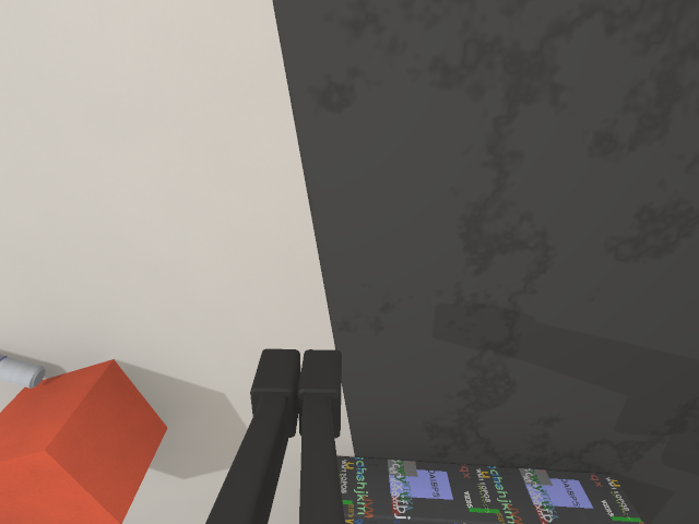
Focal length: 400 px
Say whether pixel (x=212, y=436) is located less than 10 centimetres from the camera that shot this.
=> no
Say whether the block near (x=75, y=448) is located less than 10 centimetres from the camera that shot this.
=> no
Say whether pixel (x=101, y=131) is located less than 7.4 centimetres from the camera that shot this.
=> no
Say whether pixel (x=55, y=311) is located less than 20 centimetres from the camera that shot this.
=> yes
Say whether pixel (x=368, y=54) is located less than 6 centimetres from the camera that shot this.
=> no
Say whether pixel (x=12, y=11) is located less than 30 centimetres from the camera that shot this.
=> yes
